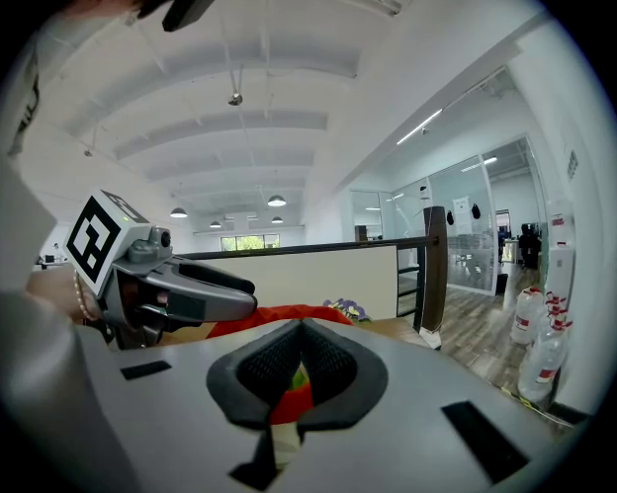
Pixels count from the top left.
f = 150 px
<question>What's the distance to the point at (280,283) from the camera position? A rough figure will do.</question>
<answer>Approximately 72 cm.</answer>
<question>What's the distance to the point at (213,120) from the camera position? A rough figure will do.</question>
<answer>Approximately 216 cm.</answer>
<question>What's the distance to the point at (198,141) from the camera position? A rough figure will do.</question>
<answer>Approximately 255 cm.</answer>
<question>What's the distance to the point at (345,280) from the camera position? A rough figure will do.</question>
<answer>Approximately 79 cm.</answer>
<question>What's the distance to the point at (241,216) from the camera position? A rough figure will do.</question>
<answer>Approximately 555 cm.</answer>
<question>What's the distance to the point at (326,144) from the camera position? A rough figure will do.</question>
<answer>Approximately 303 cm.</answer>
